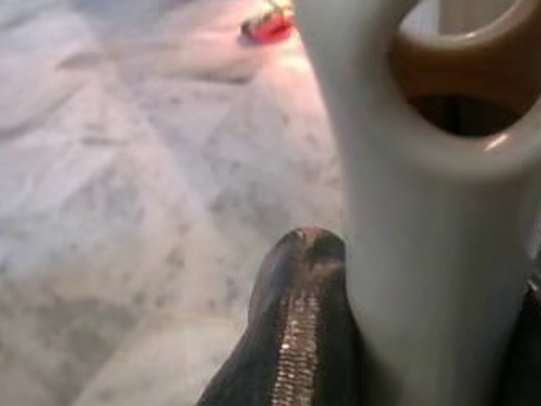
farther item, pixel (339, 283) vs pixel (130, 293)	Pixel (130, 293).
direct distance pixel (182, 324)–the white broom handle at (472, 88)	107 cm.
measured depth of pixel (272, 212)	129 cm.
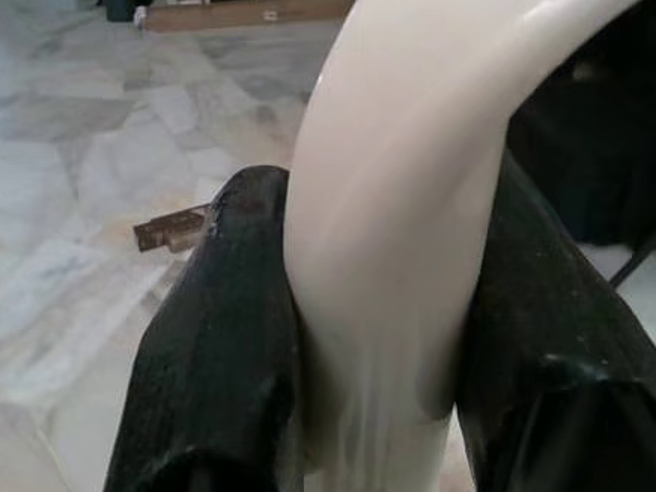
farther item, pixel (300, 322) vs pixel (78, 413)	Pixel (78, 413).
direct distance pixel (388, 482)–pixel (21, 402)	103 cm.
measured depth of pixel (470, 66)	8 cm.
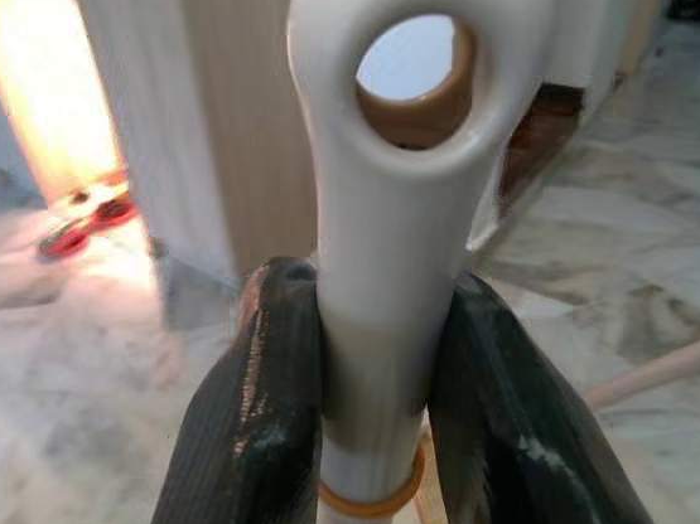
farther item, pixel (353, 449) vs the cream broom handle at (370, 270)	Pixel (353, 449).
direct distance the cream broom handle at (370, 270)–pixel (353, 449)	4 cm.
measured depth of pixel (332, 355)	8 cm.
